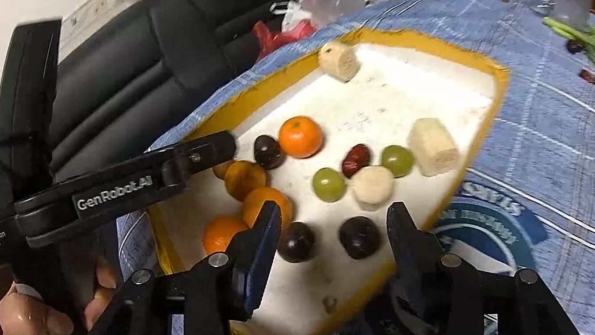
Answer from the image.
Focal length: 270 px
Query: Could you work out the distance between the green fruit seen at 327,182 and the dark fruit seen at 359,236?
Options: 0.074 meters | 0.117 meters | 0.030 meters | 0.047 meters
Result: 0.047 meters
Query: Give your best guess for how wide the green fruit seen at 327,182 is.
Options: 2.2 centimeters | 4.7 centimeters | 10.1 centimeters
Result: 2.2 centimeters
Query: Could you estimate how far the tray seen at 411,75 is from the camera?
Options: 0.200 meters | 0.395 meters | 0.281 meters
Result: 0.281 meters
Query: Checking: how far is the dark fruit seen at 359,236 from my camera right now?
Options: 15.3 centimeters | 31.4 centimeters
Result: 15.3 centimeters
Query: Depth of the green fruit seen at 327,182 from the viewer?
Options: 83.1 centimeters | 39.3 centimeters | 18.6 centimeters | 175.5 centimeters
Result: 18.6 centimeters
